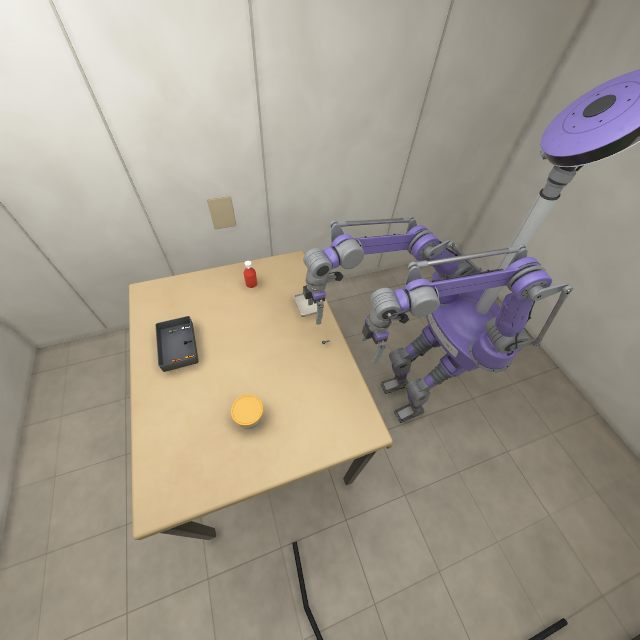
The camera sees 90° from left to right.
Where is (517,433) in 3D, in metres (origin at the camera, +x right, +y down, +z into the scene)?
(1.226, 0.705, 1.980)

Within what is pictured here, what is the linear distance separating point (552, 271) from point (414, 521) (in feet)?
5.971

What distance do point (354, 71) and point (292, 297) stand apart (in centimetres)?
110.2

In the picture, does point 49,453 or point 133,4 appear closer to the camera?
point 133,4

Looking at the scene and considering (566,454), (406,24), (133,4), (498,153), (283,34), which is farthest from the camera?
(498,153)

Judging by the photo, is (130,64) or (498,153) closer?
(130,64)

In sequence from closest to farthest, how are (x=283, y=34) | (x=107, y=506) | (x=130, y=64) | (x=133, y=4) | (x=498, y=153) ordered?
(x=133, y=4) → (x=130, y=64) → (x=283, y=34) → (x=107, y=506) → (x=498, y=153)

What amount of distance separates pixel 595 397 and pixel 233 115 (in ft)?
8.881

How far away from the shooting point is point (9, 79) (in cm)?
113.8

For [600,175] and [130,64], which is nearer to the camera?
[130,64]

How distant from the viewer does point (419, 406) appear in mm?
1840

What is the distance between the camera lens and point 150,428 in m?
1.056

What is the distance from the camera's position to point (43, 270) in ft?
5.686

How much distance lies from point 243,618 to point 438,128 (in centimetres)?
270.3

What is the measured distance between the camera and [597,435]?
2.000 m

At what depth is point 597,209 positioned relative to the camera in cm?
181.7

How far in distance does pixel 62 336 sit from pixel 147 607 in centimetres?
167.2

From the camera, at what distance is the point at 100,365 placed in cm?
209.6

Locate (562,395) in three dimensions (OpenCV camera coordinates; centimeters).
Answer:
(163.6, 50.9, 215.1)

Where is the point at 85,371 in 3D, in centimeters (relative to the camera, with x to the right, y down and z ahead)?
(-151.9, 33.4, 206.5)

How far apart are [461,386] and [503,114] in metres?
1.727

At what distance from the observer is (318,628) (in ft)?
4.595

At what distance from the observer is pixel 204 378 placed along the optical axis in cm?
117.1
